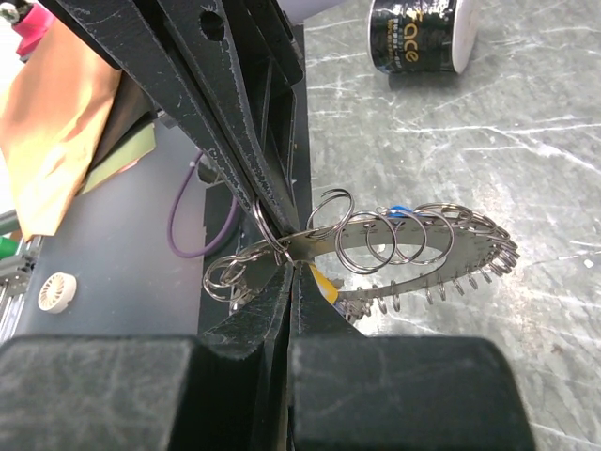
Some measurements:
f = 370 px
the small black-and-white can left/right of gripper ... right
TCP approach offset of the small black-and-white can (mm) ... 344
